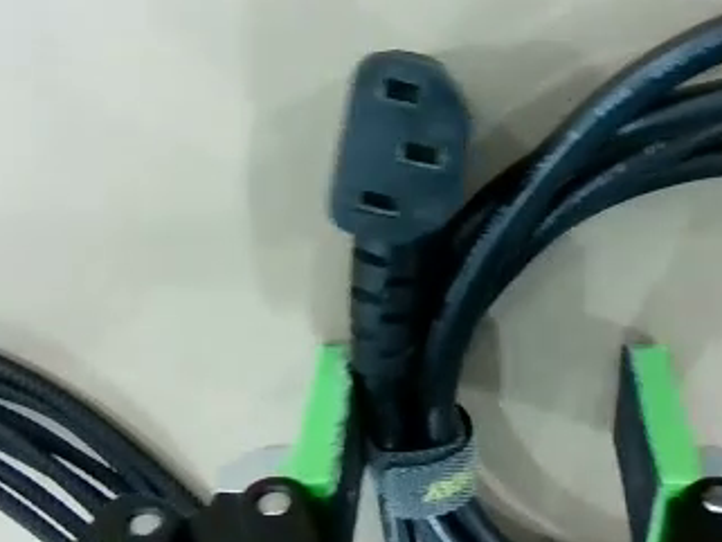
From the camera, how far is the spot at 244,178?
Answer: 14.1 cm
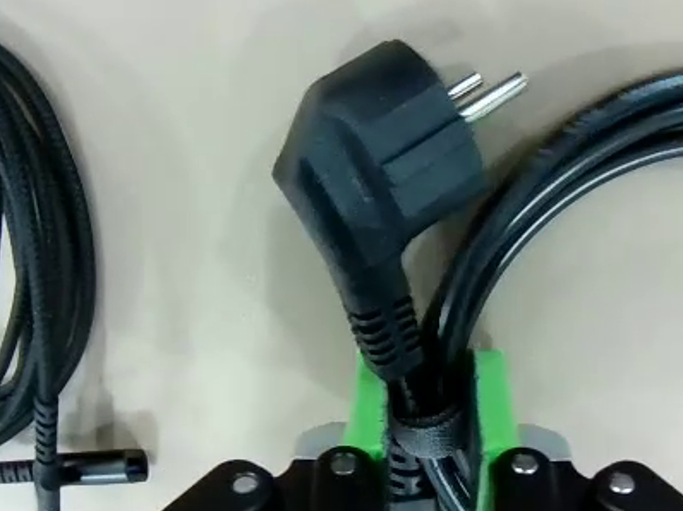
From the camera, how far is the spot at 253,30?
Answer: 13.5 cm
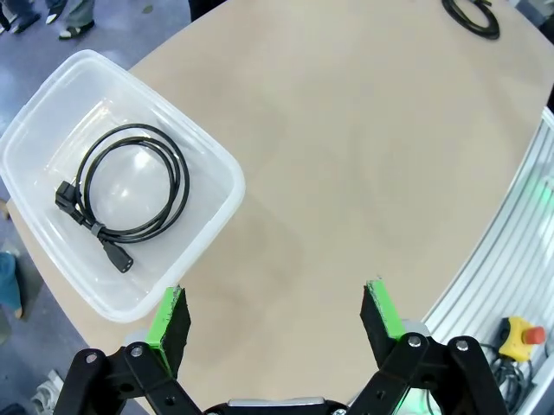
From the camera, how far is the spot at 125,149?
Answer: 41.3 cm
